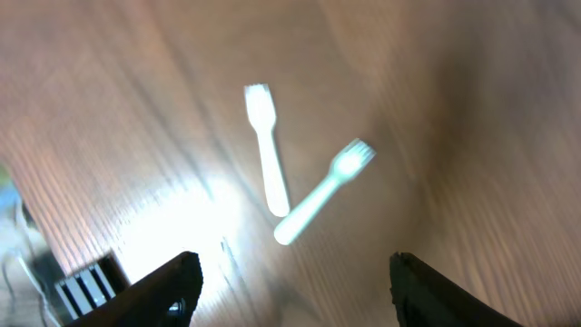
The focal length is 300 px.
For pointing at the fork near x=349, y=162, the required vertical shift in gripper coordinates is down.
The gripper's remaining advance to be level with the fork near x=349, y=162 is 10.2 inches.
